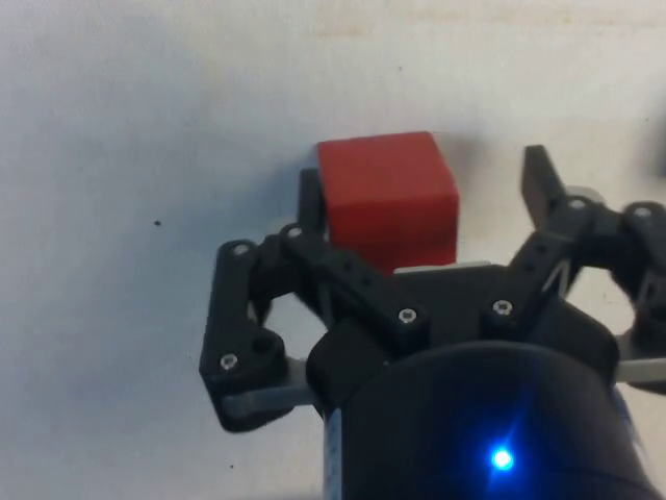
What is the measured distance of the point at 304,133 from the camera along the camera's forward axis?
0.265 m

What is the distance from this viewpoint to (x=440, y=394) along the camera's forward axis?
113mm

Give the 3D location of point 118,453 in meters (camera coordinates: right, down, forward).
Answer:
(-0.129, 0.115, 0.380)

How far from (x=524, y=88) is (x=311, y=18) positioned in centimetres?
9.2

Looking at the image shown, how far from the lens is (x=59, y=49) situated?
0.776ft

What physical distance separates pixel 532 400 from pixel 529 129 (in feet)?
0.615

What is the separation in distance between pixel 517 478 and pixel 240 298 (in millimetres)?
86

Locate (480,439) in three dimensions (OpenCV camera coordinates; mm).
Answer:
(24, 29, 104)

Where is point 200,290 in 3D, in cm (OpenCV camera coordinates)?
(-6.6, 1.4, 31.1)

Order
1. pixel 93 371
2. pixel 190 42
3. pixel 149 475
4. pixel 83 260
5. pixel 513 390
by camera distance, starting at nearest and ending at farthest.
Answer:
pixel 513 390 → pixel 190 42 → pixel 83 260 → pixel 93 371 → pixel 149 475

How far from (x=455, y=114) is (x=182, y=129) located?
113 mm

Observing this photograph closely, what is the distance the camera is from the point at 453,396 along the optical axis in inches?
4.40

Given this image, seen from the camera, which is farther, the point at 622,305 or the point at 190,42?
the point at 622,305

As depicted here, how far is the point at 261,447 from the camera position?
1.273ft

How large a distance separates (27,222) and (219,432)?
167 millimetres

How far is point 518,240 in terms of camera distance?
308 millimetres

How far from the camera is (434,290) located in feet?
0.499

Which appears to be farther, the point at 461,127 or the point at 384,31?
the point at 461,127

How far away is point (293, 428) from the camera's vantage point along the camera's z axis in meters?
0.380

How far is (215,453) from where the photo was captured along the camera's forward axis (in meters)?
0.388

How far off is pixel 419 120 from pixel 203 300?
137mm

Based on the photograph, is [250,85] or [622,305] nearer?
[250,85]

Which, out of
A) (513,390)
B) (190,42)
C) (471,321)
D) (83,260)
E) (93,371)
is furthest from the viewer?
(93,371)
